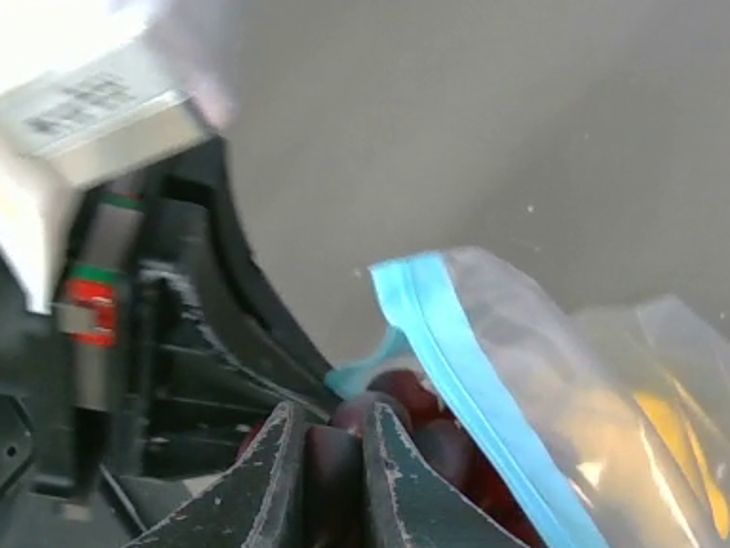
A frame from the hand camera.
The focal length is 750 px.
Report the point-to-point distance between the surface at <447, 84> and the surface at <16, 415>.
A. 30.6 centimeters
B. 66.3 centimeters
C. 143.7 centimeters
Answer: A. 30.6 centimeters
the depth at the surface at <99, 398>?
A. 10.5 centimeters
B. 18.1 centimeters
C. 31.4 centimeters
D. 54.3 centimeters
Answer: B. 18.1 centimeters
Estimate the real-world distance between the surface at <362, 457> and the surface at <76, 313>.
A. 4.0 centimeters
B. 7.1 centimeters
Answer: B. 7.1 centimeters
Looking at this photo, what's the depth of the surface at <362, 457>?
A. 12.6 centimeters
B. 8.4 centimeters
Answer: A. 12.6 centimeters
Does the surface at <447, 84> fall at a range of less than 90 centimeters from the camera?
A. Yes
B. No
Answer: A. Yes
